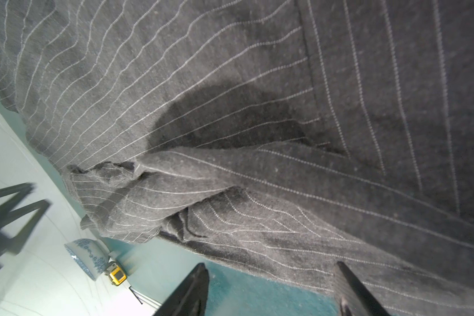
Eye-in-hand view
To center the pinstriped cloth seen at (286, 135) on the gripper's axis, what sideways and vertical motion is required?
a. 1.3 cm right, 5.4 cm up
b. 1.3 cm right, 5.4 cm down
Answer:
a
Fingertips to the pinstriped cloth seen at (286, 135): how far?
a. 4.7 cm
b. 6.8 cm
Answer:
b
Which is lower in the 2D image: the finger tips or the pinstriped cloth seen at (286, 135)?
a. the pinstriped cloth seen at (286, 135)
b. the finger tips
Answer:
b
